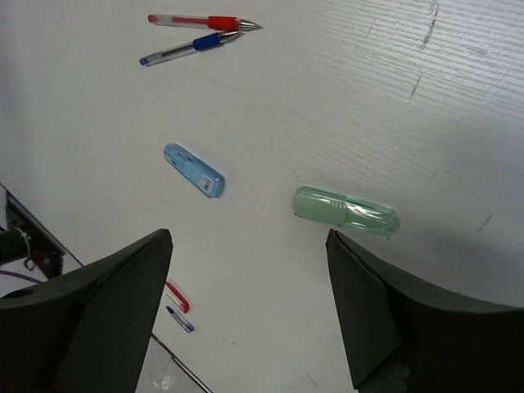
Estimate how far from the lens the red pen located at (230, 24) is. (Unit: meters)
roughly 0.279 m
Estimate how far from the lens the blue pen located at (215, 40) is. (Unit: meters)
roughly 0.292 m
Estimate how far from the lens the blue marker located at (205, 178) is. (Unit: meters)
roughly 0.331 m
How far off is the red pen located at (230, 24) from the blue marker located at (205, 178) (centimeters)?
roughly 14.5 cm
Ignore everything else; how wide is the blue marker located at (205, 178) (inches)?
roughly 1.0 in
